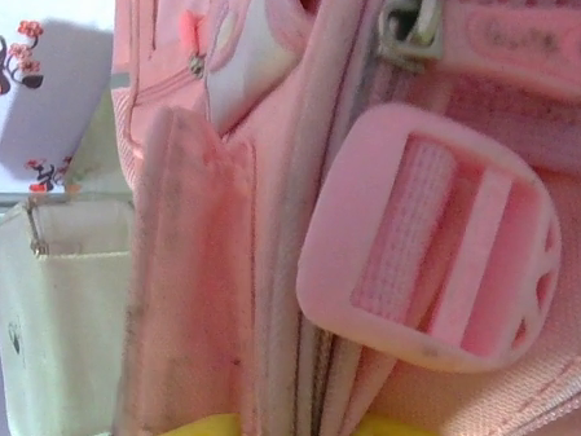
Is it true that the metal zip slider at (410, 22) is anywhere but the right half of the image? no
If every pixel's y were replaced by height minus y, which side would the backpack at (404, 140) land on, right or left? right
